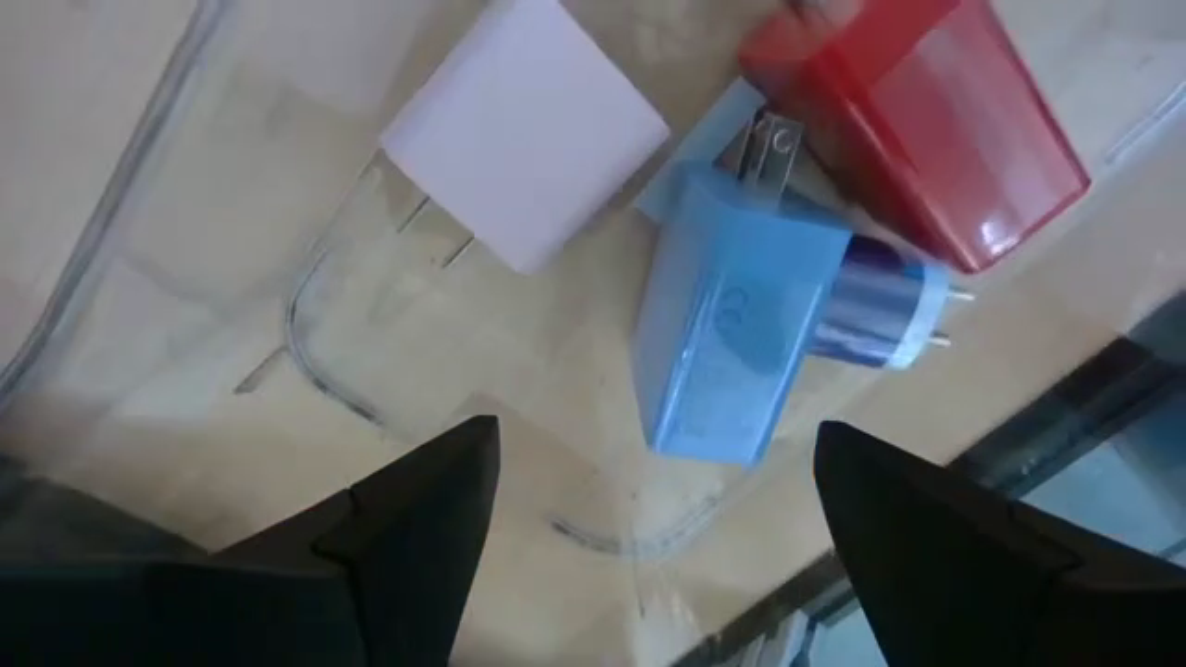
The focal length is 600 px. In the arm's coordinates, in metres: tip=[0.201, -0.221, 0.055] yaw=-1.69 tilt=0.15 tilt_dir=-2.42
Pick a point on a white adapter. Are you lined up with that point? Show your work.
White adapter: pixel (523, 130)
Going straight down, the gripper lands at: (610, 310)
Error right in the picture ≈ -0.021 m
Error up in the picture ≈ 0.052 m
Picture right, in the arm's axes = (cos(yaw), sin(yaw)) = (cos(-1.69), sin(-1.69)) = (-0.119, -0.993)
Picture up, in the arm's axes = (-sin(yaw), cos(yaw)) = (0.993, -0.119)
Move = error right × picture right + error up × picture up = -0.021 × (-0.119, -0.993) + 0.052 × (0.993, -0.119) = (0.054, 0.015) m
Goal = tip + move = (0.201, -0.221) + (0.054, 0.015) = (0.255, -0.206) m
Distance to move = √(0.054² + 0.015²) = 0.056 m
Lined up (within 0.02 m)? 0.056 ≥ 0.02, so no
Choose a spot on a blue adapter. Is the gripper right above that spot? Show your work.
Blue adapter: pixel (723, 334)
Going straight down, the gripper lands at: (610, 310)
Error right in the picture ≈ 0.015 m
Error up in the picture ≈ 0.015 m (measured in the arm's xy plane; from this camera angle, the point appears below the landing spot)
Picture right, in the arm's axes = (cos(yaw), sin(yaw)) = (cos(-1.69), sin(-1.69)) = (-0.119, -0.993)
Picture up, in the arm's axes = (-sin(yaw), cos(yaw)) = (0.993, -0.119)
Move = error right × picture right + error up × picture up = 0.015 × (-0.119, -0.993) + 0.015 × (0.993, -0.119) = (0.013, -0.017) m
Goal = tip + move = (0.201, -0.221) + (0.013, -0.017) = (0.214, -0.238) m
Distance to move = √(0.013² + (-0.017)²) = 0.021 m
Lined up (within 0.02 m)? 0.021 ≥ 0.02, so no
